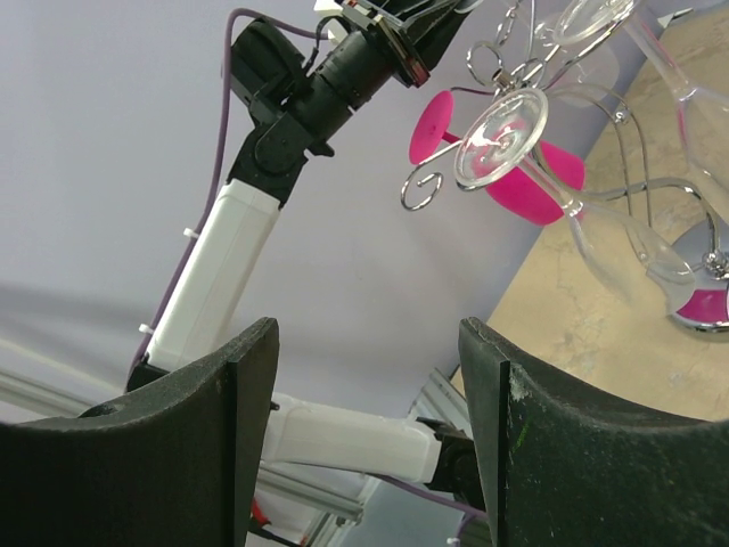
Does the stem @ (641, 34) appear on the right-hand side relative to the gripper?
yes
Along the tool's pointing axis, how far past the tip is the stem @ (641, 34)? Use a full sentence.
The fingertips would draw level with the stem @ (641, 34) after a forward move of 18.7 cm.
